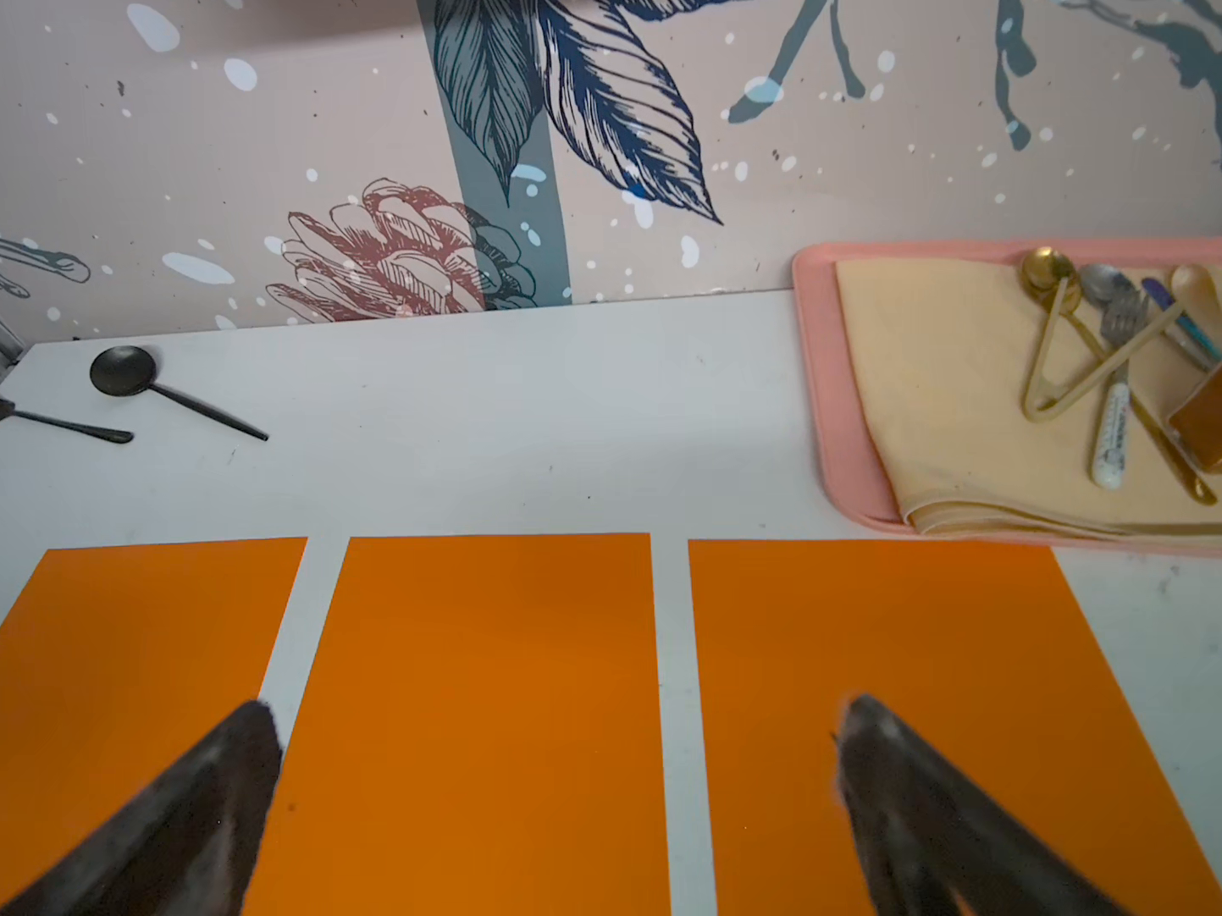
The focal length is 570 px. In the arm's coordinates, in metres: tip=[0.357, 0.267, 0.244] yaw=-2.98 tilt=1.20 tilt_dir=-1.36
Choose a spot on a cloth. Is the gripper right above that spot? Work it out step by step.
Cloth: pixel (967, 394)
Going straight down, the gripper lands at: (619, 872)
Offset right in the picture ≈ 0.261 m
Offset up in the picture ≈ 0.248 m
Picture right, in the arm's axes = (cos(yaw), sin(yaw)) = (cos(-2.98), sin(-2.98)) = (-0.987, -0.161)
Picture up, in the arm's axes = (-sin(yaw), cos(yaw)) = (0.161, -0.987)
Move = offset right · picture right + offset up · picture up = 0.261 · (-0.987, -0.161) + 0.248 · (0.161, -0.987) = (-0.218, -0.287) m
Goal = tip + move = (0.357, 0.267) + (-0.218, -0.287) = (0.139, -0.020) m
Distance to move = √((-0.218)² + (-0.287)²) = 0.360 m
Lined up (within 0.02 m)? 0.360 ≥ 0.02, so no
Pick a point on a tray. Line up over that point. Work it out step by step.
Tray: pixel (842, 409)
Going straight down, the gripper lands at: (619, 872)
Offset right in the picture ≈ 0.176 m
Offset up in the picture ≈ 0.246 m
Picture right, in the arm's axes = (cos(yaw), sin(yaw)) = (cos(-2.98), sin(-2.98)) = (-0.987, -0.161)
Picture up, in the arm's axes = (-sin(yaw), cos(yaw)) = (0.161, -0.987)
Move = offset right · picture right + offset up · picture up = 0.176 · (-0.987, -0.161) + 0.246 · (0.161, -0.987) = (-0.134, -0.271) m
Goal = tip + move = (0.357, 0.267) + (-0.134, -0.271) = (0.223, -0.004) m
Distance to move = √((-0.134)² + (-0.271)²) = 0.302 m
Lined up to begin with (within 0.02 m)? 0.302 ≥ 0.02, so no
